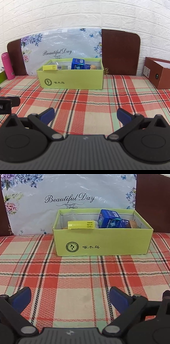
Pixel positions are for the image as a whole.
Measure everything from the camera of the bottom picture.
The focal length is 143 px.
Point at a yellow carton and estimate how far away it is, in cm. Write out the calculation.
Position in the image: (80, 225)
Edge pixels: (67, 225), (95, 224)
Apparent size = sqrt((95 - 67)^2 + (225 - 224)^2) = 28 px
Actual size: about 7.0 cm
Distance from the camera = focal length * actual size / apparent size = 143 * 7.0 / 28 = 35.8 cm
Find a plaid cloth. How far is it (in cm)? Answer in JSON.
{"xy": [76, 275], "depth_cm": 34.7}
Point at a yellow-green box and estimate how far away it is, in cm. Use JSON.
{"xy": [103, 241], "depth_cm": 37.7}
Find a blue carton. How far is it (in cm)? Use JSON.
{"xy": [108, 219], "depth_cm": 40.4}
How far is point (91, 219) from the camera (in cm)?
49.9
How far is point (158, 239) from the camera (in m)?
0.456
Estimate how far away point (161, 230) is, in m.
0.514
